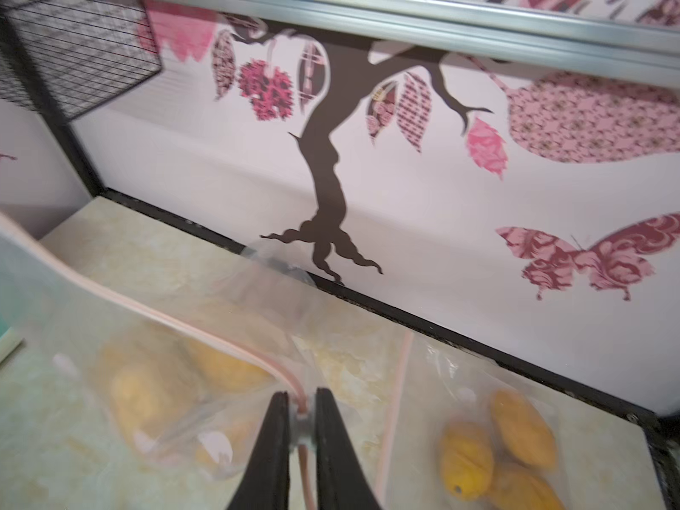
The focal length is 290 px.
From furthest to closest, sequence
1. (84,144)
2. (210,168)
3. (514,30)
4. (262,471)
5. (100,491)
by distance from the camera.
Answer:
(84,144)
(210,168)
(100,491)
(514,30)
(262,471)

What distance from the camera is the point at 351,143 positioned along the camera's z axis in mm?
390

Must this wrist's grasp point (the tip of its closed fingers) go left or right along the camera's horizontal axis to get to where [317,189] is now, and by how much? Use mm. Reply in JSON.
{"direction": "left", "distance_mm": 27}

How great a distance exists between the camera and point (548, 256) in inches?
16.73

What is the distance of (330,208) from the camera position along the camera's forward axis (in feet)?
1.573

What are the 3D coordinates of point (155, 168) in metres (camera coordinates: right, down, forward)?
(-0.381, -0.166, 0.542)

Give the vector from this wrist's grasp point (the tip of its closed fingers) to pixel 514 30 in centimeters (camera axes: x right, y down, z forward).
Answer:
(15.5, -22.1, 15.6)

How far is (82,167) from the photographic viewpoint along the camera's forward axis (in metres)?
0.579

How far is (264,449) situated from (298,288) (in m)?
0.483

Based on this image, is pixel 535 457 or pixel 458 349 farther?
pixel 458 349

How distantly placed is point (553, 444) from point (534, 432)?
2.5 centimetres

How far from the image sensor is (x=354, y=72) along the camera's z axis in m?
0.326

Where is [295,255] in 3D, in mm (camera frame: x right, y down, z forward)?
(-95, 0, 581)

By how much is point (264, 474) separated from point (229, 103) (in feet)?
1.459

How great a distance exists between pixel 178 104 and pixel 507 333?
0.655 m

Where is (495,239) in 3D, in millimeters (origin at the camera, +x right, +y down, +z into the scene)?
(213, -21, 430)

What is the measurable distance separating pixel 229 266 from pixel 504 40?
1.655 feet

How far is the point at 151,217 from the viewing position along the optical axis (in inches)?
23.88

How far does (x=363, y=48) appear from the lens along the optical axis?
30.6 cm

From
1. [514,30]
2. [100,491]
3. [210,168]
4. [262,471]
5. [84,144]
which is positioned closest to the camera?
[262,471]

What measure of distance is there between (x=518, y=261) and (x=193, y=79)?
0.529 m

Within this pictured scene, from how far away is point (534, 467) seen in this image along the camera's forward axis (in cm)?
38.7

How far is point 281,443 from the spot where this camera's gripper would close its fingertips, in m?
0.025

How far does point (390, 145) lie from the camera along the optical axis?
0.376 m

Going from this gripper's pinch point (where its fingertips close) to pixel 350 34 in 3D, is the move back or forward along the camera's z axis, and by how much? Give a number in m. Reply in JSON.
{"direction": "forward", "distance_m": 0.203}

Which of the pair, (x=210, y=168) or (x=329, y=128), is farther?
(x=210, y=168)

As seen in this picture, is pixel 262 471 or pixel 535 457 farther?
pixel 535 457
